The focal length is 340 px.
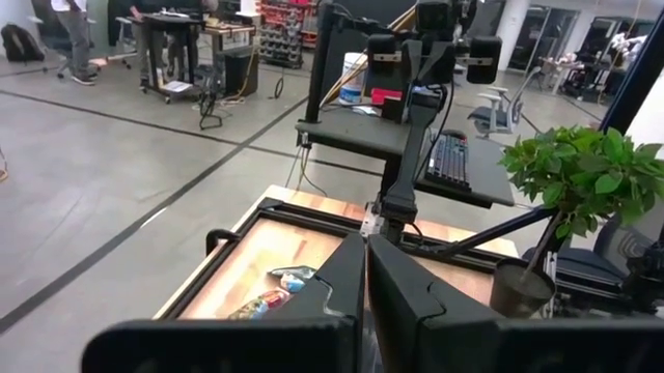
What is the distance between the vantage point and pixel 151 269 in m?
1.738

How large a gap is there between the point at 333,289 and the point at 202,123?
3.532 metres

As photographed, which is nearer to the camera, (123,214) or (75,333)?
(75,333)

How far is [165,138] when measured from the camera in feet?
9.688

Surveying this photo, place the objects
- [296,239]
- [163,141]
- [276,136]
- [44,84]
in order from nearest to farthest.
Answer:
[296,239], [163,141], [276,136], [44,84]

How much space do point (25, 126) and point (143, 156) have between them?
116.9cm

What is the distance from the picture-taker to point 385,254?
89mm

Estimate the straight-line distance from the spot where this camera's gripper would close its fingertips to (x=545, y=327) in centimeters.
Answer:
7.6

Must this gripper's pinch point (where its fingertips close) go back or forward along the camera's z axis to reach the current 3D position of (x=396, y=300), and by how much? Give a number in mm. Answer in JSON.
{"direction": "back", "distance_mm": 38}

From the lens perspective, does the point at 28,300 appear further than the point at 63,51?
No

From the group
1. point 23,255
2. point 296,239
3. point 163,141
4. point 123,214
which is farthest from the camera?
point 163,141

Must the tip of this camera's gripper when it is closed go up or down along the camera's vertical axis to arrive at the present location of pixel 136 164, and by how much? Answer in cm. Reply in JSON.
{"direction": "up", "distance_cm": 21.7}

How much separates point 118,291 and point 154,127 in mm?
1931

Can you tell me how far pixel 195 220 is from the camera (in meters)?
2.093

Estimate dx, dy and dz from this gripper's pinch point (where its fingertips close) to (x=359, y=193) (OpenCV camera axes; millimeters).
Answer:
(173, 5, 2406)

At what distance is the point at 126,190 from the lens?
89.46 inches

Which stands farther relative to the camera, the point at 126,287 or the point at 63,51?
the point at 63,51

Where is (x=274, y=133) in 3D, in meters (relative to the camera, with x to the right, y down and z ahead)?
(-0.588, -0.554, 3.273)

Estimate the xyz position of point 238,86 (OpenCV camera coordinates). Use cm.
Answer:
(-115.9, -124.2, 401.7)

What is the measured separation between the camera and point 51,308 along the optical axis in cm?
149.7

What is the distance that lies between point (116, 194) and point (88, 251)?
0.545 meters

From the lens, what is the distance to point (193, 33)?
12.219ft

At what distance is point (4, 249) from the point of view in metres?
1.747

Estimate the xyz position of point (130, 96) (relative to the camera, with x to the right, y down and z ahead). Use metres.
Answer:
(-2.246, -1.024, 3.658)

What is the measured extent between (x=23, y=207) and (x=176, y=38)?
8.048ft

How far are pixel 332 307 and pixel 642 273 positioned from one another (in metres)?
0.956

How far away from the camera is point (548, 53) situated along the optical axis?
13.058 ft
